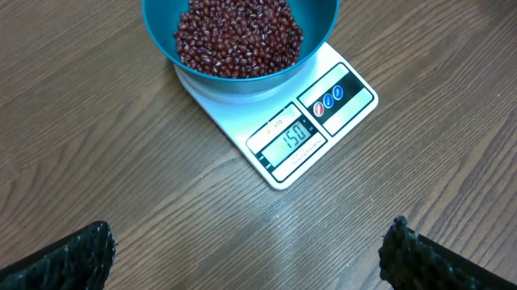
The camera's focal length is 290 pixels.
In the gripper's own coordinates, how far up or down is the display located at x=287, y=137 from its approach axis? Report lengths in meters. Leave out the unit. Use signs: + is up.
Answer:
-0.06
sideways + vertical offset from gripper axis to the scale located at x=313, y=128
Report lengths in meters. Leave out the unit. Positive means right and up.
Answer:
[0.06, -0.05]
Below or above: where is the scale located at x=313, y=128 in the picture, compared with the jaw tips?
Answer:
above
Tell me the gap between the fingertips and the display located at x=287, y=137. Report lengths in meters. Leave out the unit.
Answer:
0.20
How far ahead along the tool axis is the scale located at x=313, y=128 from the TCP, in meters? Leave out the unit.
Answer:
0.20
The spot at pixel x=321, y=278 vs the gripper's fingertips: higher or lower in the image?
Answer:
lower
